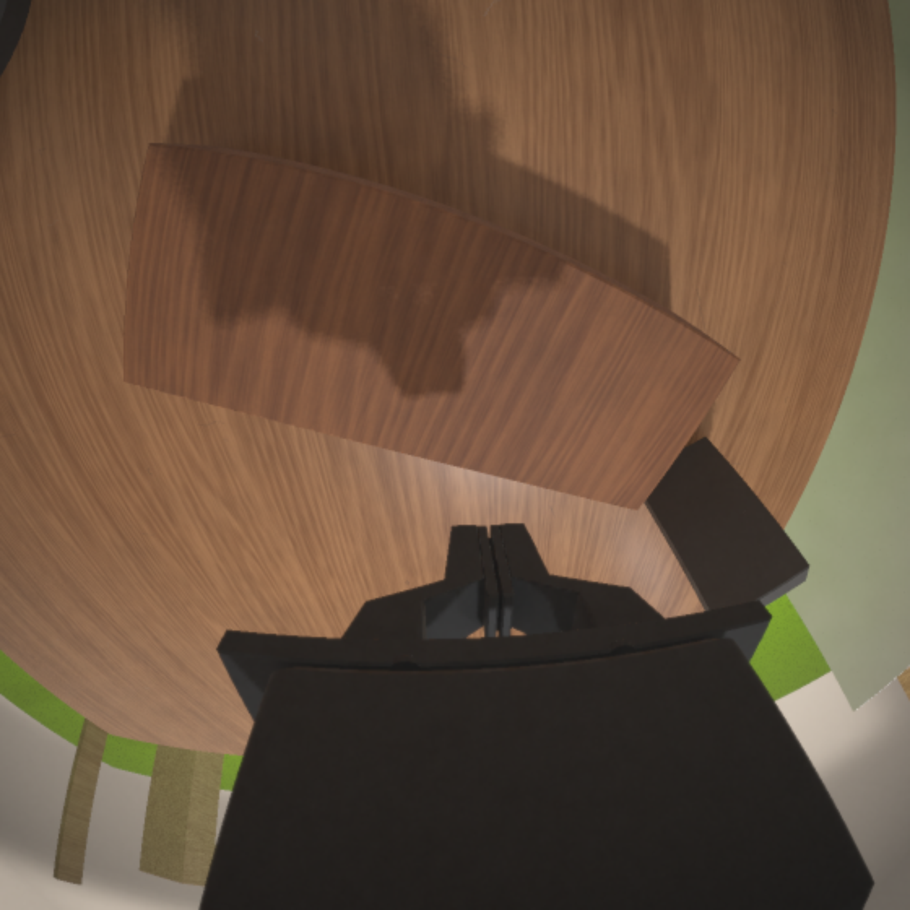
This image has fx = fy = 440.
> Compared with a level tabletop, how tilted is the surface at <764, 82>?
0 deg
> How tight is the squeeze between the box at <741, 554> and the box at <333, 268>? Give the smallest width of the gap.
1.5 inches
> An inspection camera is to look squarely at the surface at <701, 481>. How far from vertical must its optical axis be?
90 deg
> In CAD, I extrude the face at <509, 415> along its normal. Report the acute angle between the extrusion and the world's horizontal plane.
90 deg
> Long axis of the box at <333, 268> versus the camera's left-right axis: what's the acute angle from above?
22 deg
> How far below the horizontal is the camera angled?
53 deg
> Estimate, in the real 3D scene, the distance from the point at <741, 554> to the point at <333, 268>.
7.9 inches
